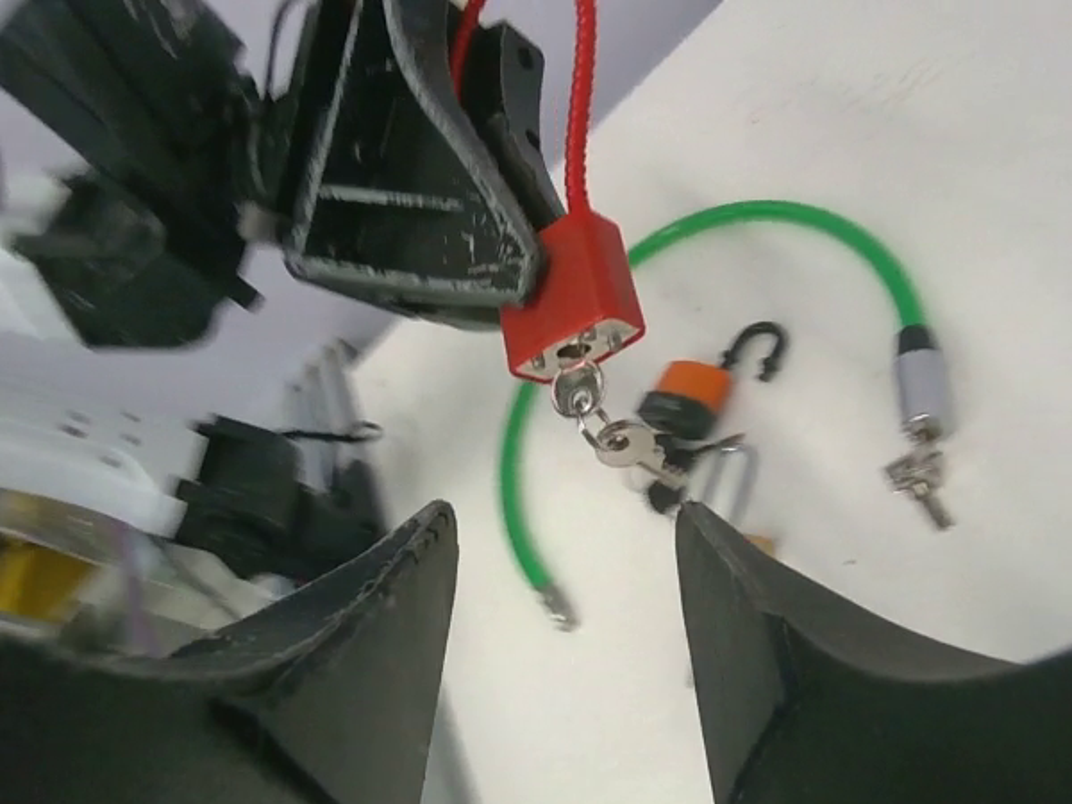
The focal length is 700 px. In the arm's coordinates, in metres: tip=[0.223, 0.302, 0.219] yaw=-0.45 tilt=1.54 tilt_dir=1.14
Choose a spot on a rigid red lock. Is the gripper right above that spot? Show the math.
Rigid red lock: at (581, 317)
Where the gripper would land: (847, 725)
Gap right in the image ≈ 0.014 m, after correcting for the viewing angle (in raw pixels, the point is left of the landing spot)
Gap up in the image ≈ 0.040 m
Image right, in the arm's axes = (cos(yaw), sin(yaw)) = (cos(-0.45), sin(-0.45)) = (0.900, -0.435)
Image up, in the arm's axes = (-sin(yaw), cos(yaw)) = (0.435, 0.900)
Move = gap right × image right + gap up × image up = 0.014 × (0.900, -0.435) + 0.040 × (0.435, 0.900) = (0.030, 0.030) m
New position = tip + move = (0.223, 0.302) + (0.030, 0.030) = (0.253, 0.332) m
Distance to move = √(0.030² + 0.030²) = 0.042 m
Lined up (within 0.02 m)? 0.042 ≥ 0.02, so no
